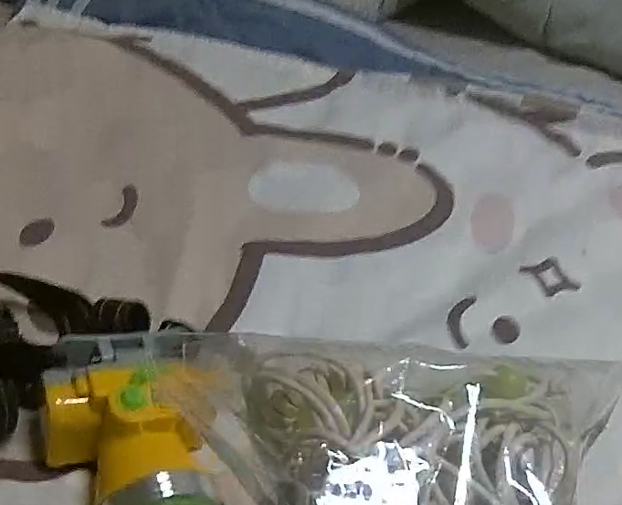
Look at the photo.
What distance separates the point at <300, 391> from the camera?
15 cm

How long would a straight line from the yellow headlamp at <122, 458> to the point at <395, 373> be?
13 cm

What's the distance from my viewpoint to the yellow headlamp at <122, 458>?
24 cm

